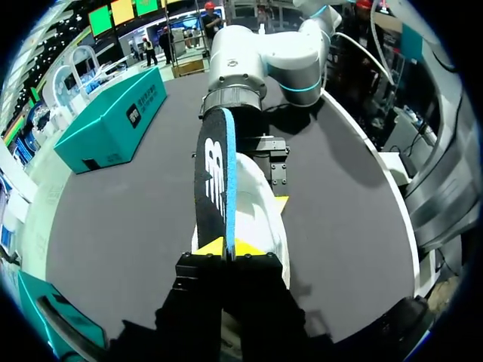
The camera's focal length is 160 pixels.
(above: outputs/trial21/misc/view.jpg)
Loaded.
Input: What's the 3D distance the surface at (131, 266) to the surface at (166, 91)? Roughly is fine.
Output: 0.67 metres
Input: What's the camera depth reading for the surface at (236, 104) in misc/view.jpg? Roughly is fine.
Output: 0.14 metres
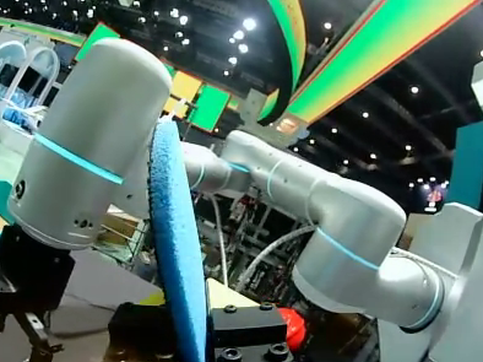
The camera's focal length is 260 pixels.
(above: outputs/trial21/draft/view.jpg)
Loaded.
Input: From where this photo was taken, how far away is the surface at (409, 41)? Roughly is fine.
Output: 2.84 metres
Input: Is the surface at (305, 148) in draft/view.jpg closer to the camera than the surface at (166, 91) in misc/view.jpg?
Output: no
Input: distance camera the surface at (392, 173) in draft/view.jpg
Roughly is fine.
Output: 7.24 metres
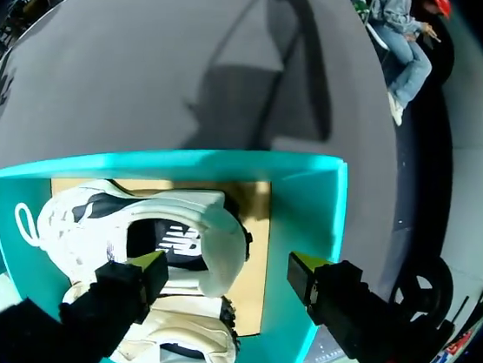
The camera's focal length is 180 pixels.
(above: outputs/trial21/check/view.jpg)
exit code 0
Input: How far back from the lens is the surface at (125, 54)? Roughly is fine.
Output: 0.20 metres
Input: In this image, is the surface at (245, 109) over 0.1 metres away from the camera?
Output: yes
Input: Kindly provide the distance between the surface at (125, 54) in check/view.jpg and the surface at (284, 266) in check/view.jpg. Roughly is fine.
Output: 0.37 metres
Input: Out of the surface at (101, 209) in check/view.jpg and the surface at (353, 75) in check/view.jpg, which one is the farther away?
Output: the surface at (353, 75) in check/view.jpg
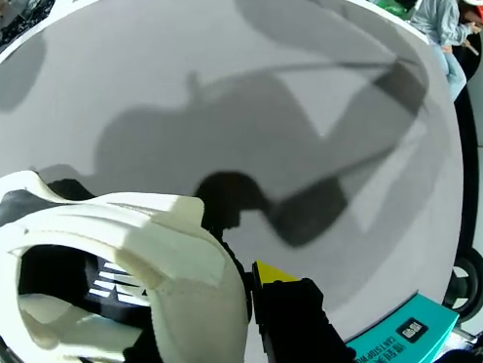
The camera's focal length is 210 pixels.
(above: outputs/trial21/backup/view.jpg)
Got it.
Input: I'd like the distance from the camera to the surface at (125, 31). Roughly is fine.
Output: 0.18 metres
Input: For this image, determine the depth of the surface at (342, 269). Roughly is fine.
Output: 0.23 metres
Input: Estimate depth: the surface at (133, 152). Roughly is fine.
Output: 0.19 metres
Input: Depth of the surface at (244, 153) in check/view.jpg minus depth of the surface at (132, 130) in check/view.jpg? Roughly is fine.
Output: -0.12 metres
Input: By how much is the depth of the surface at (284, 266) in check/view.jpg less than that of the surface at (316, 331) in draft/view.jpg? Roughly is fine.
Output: 2.34 metres
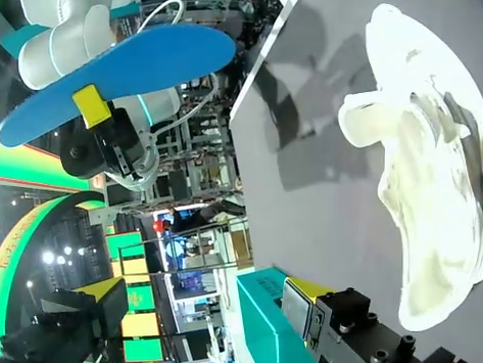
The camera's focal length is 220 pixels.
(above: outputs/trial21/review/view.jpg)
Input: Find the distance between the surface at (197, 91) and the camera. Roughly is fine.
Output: 2.56 metres
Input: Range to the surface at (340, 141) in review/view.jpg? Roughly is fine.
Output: 0.33 metres
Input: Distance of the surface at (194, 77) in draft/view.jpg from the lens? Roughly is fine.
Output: 7.10 metres
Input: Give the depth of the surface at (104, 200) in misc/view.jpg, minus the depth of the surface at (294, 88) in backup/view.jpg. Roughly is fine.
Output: 0.06 metres
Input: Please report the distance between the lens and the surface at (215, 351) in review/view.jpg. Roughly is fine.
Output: 4.41 metres
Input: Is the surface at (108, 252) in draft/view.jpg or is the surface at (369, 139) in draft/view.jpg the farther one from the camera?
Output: the surface at (369, 139) in draft/view.jpg
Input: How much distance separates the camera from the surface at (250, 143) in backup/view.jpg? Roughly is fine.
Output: 0.21 metres
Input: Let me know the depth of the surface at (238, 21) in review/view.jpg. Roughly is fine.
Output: 2.13 metres
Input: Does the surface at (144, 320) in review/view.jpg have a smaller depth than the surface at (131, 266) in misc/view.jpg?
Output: no
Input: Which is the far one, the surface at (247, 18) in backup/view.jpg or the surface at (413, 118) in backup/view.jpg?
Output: the surface at (413, 118) in backup/view.jpg
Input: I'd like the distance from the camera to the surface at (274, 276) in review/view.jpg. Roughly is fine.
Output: 0.61 metres
